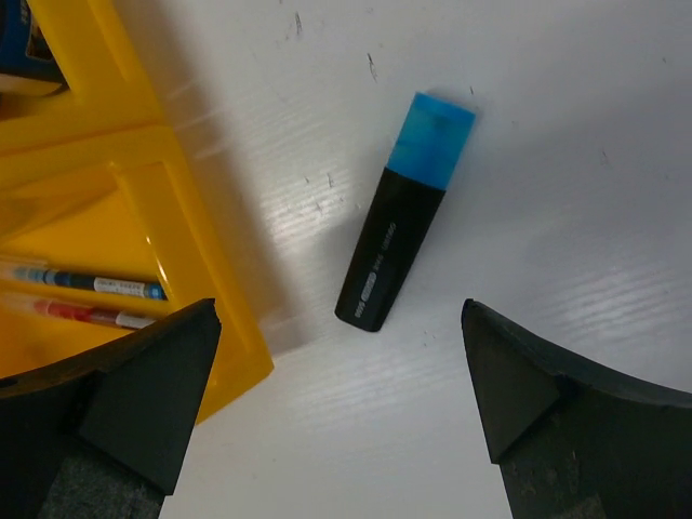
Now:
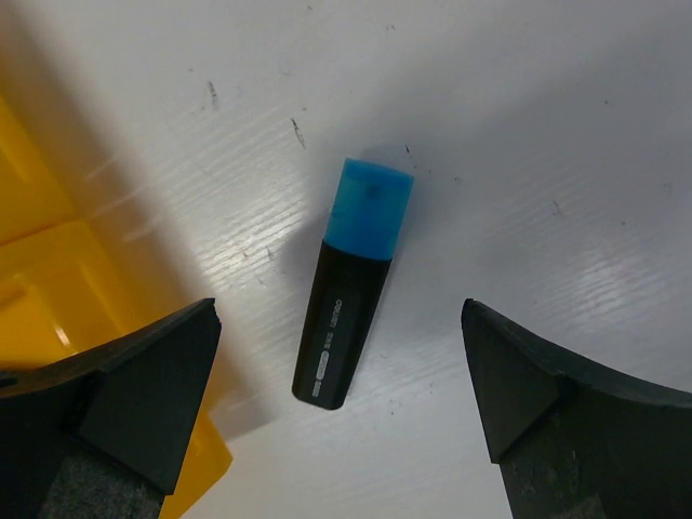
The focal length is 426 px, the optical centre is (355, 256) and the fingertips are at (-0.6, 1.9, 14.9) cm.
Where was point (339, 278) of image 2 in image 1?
[396, 202]
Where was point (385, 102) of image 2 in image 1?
[457, 44]
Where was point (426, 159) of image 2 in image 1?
[487, 101]
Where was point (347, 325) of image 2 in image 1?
[396, 251]
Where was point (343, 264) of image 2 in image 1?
[401, 189]
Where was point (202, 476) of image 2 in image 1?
[246, 375]
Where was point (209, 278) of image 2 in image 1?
[270, 199]
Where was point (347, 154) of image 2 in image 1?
[417, 89]
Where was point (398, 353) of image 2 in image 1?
[438, 283]
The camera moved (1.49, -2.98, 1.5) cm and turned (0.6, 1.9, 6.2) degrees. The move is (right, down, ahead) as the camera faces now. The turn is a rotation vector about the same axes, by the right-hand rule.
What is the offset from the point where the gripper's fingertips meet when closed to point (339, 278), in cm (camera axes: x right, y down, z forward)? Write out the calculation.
Match in image 1: (396, 202)
Lens distortion: small
With the camera's turn undone = (396, 202) rotated by (-0.6, -1.9, -6.2) degrees = (376, 203)
Shift in y = 203 − 278 = -75 px
Pixels from centre = 203 − 256 = -53 px
Depth = (focal length × move down − pixels from centre × move ahead) / shift = (426 × (-2.98) − (-53) × 1.5) / (-75) = (-1269.48 − (-79.5)) / (-75) = -1189.98 / (-75) = 15.9 cm
Right of the camera = (x − centre x) × depth / focal length = (339 − 355) × 15.9 / 426 = -0.6 cm
Down from the camera = (y − centre y) × depth / focal length = (278 − 256) × 15.9 / 426 = 0.8 cm
Offset = (right, down, depth) − fingertips = (-0.6, 0.8, 15.9) − (-0.6, 1.9, 14.9) = (0.0, -1.1, 1.0) cm
Between the fingers? maybe
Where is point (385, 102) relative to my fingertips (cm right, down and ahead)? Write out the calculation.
Match in image 1: (457, 44)
Lens distortion: small
With the camera's turn undone = (457, 44) rotated by (-0.6, -1.9, -6.2) degrees = (419, 42)
Shift in y = 42 − 102 = -60 px
Pixels from centre = 42 − 256 = -214 px
Depth = (focal length × move down − pixels from centre × move ahead) / shift = (426 × (-2.98) − (-214) × 1.5) / (-60) = (-1269.48 − (-321)) / (-60) = -948.48 / (-60) = 15.8 cm
Right of the camera = (x − centre x) × depth / focal length = (385 − 355) × 15.8 / 426 = 1.1 cm
Down from the camera = (y − centre y) × depth / focal length = (102 − 256) × 15.8 / 426 = -5.7 cm
Offset = (right, down, depth) − fingertips = (1.1, -5.7, 15.8) − (-0.6, 1.9, 14.9) = (1.7, -7.6, 0.9) cm
Between the fingers? no
